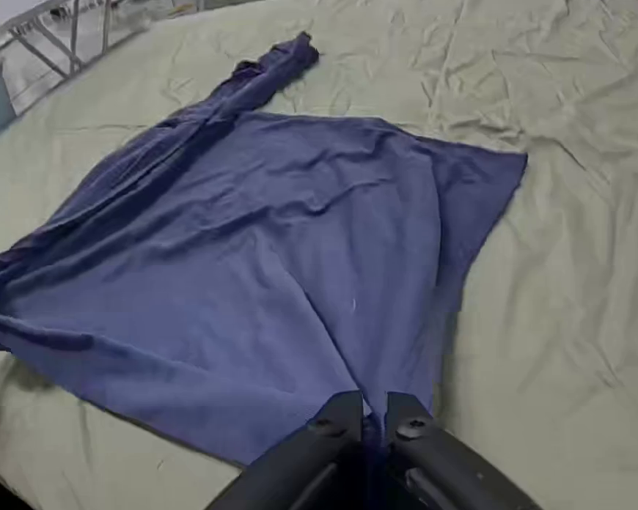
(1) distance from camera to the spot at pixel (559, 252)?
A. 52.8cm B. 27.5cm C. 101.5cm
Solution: B. 27.5cm
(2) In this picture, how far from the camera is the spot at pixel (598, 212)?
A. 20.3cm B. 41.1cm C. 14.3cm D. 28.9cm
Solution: D. 28.9cm
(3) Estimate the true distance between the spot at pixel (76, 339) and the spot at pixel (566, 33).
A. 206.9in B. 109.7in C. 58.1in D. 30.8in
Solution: D. 30.8in
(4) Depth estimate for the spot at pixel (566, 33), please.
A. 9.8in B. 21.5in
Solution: B. 21.5in
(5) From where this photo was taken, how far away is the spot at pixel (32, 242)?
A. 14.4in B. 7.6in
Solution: A. 14.4in
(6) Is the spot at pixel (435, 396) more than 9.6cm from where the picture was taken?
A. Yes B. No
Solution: A. Yes
